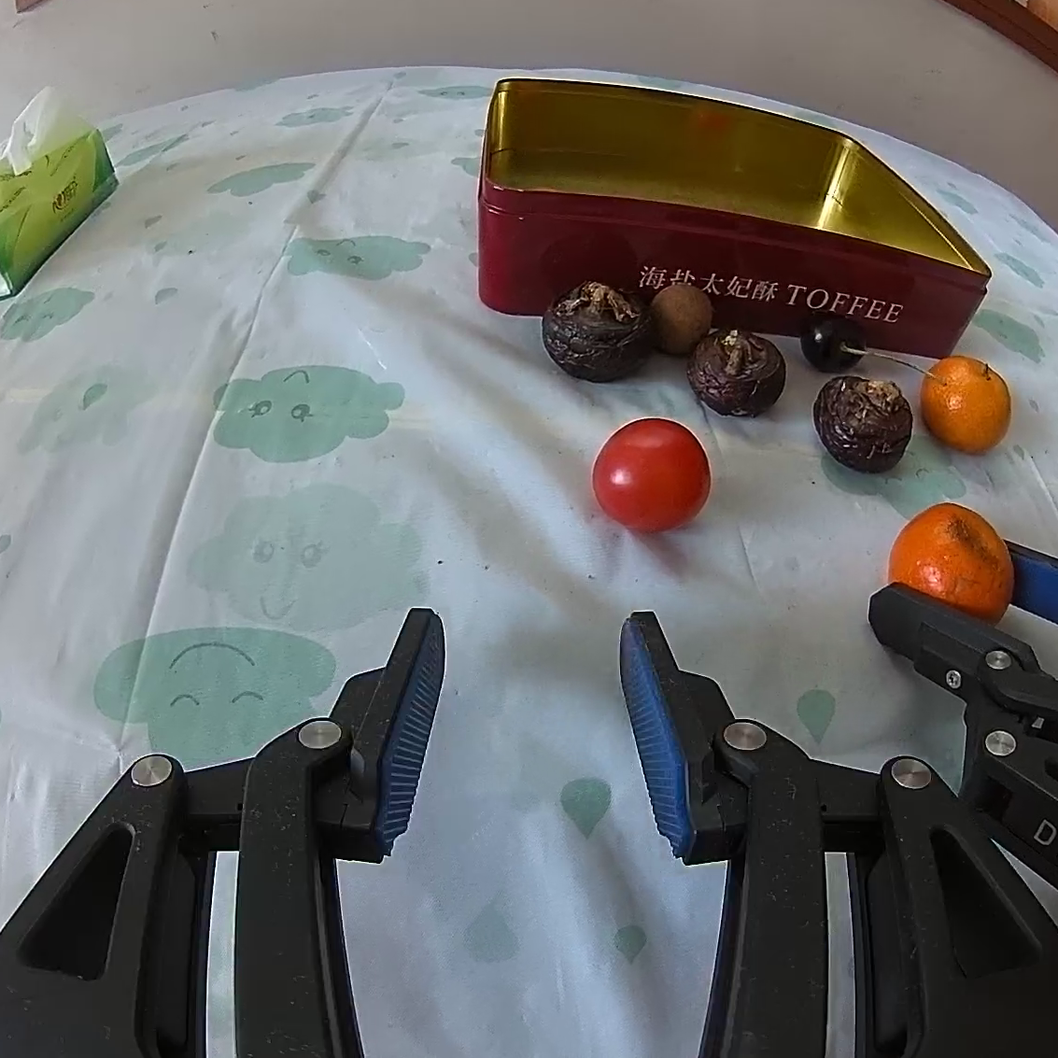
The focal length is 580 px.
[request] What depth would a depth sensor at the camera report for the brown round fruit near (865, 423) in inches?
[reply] 6.6
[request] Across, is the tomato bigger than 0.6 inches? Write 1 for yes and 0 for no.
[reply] 1
